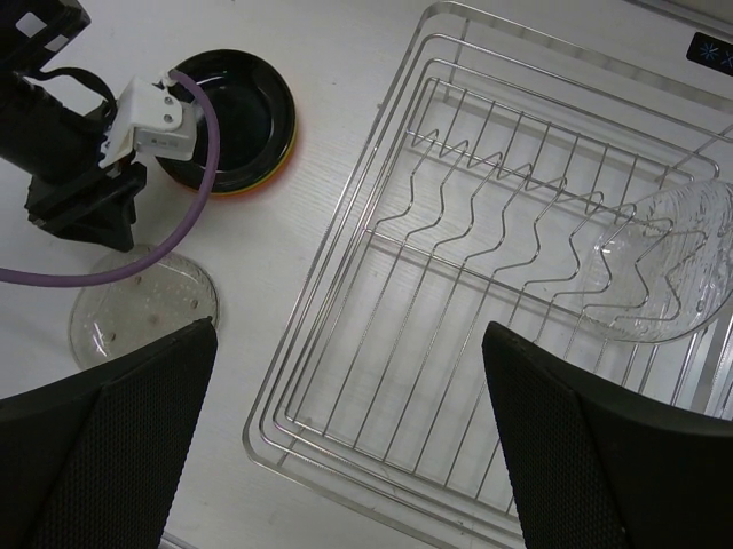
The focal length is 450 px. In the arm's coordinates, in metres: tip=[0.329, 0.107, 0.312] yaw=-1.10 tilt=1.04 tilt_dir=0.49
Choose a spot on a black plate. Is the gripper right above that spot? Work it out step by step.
Black plate: pixel (235, 114)
Going straight down, the gripper lands at: (372, 342)
Error right in the image ≈ -0.142 m
Error up in the image ≈ 0.233 m
Image right, in the arm's axes = (cos(yaw), sin(yaw)) = (cos(-1.10), sin(-1.10)) = (0.454, -0.891)
Image up, in the arm's axes = (-sin(yaw), cos(yaw)) = (0.891, 0.454)
Move = error right × image right + error up × image up = -0.142 × (0.454, -0.891) + 0.233 × (0.891, 0.454) = (0.143, 0.232) m
New position = tip + move = (0.329, 0.107) + (0.143, 0.232) = (0.472, 0.339) m
Length of the move = √(0.143² + 0.232²) = 0.273 m
Lined up (within 0.02 m)? 0.273 ≥ 0.02, so no
